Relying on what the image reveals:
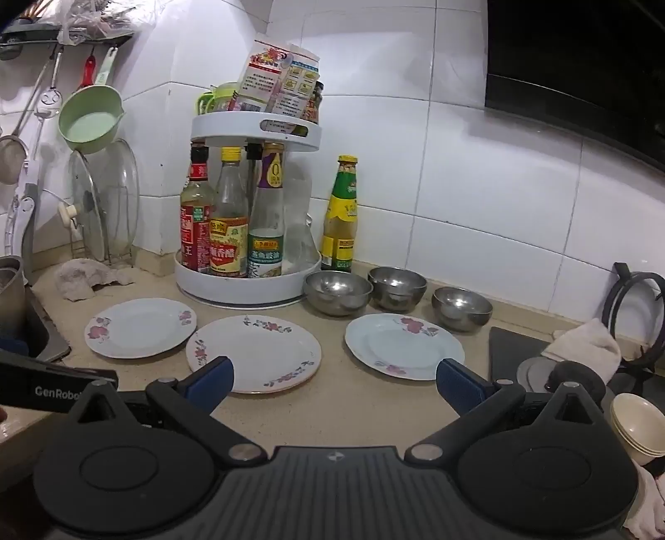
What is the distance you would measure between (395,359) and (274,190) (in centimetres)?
31.6

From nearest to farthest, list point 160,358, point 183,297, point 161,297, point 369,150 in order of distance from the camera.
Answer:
point 160,358
point 161,297
point 183,297
point 369,150

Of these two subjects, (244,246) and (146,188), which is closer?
(244,246)

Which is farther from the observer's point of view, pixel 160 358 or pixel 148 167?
pixel 148 167

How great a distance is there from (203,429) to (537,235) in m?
0.64

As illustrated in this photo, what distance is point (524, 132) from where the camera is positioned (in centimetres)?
46.6

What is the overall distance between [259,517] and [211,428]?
0.03 m

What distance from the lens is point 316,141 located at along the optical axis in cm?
50.4

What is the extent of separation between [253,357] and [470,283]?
46.1 centimetres

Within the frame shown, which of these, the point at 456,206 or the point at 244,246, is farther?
the point at 456,206

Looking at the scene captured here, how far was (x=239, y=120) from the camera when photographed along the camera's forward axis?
40.5 centimetres

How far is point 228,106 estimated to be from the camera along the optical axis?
15.84 inches

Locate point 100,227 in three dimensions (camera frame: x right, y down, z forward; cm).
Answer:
(-46.6, -11.7, 47.5)

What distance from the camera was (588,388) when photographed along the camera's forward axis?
314 millimetres

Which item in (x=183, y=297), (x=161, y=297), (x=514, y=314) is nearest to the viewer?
(x=161, y=297)

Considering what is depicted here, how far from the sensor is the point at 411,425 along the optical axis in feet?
0.99

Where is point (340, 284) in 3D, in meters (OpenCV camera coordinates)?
(0.008, -0.005, 0.565)

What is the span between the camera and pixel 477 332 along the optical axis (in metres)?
0.53

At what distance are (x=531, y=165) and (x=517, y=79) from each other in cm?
17.5

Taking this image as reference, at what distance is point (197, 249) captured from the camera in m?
0.48

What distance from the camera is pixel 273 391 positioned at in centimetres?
30.9

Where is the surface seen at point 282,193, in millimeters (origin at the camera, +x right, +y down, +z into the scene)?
(-88, -153, 488)
